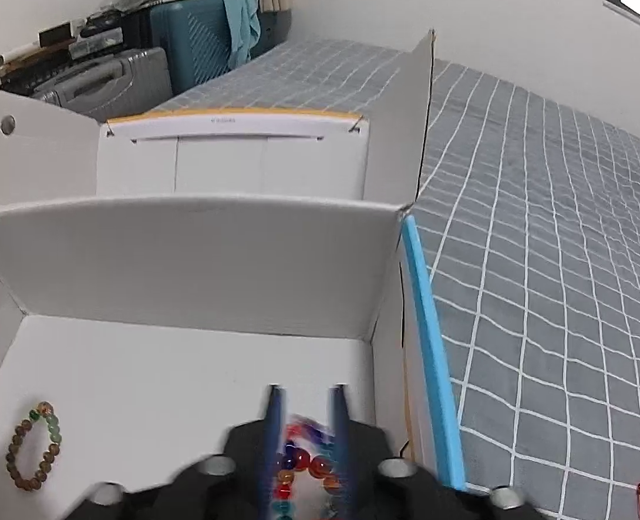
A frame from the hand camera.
In the depth comparison of the spot at pixel 270,214 and the spot at pixel 66,68, the closer one is the spot at pixel 270,214.
The range from the camera to the spot at pixel 214,173 is 40.2 cm.
The image puts the spot at pixel 55,503 at a depth of 14.8 cm.
From the viewpoint of this photo, the spot at pixel 24,277 is 22.5 cm away.
The spot at pixel 179,196 is at a depth of 18.8 cm.
Going straight from the spot at pixel 270,214 to the spot at pixel 55,503 covers 23.6 cm.
The camera's distance to the spot at pixel 87,301 comes out to 24.6 cm.
